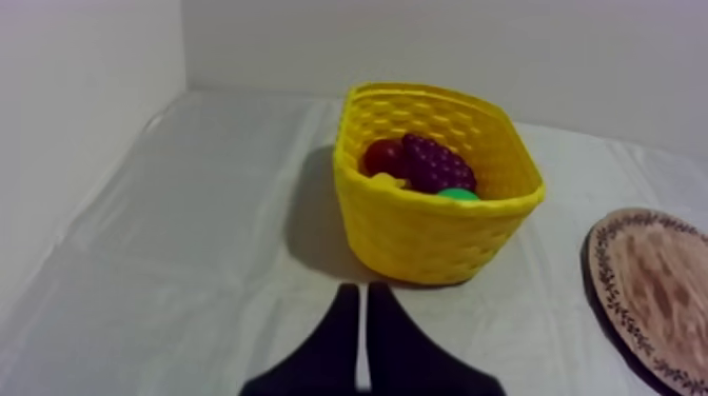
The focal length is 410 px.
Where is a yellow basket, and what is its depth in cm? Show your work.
Pixel: (424, 238)
Edges: (334, 164), (532, 209)
Apparent span = sqrt((532 - 334)**2 + (209 - 164)**2) = 203 px
Real span ~ 16.2 cm
Depth = focal length * real span / apparent span = 410 * 16.2 / 203 = 32.7 cm
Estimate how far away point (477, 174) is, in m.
0.472
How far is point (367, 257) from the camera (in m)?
0.367
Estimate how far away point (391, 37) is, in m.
0.641
